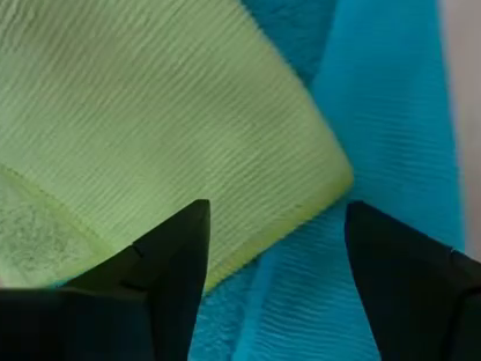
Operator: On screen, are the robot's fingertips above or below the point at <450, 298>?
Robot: above
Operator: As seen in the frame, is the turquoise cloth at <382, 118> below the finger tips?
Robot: no
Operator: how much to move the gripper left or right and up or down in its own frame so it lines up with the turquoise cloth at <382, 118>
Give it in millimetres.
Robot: right 31 mm and up 28 mm
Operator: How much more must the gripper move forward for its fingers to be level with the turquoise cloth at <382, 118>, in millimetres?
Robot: 13 mm
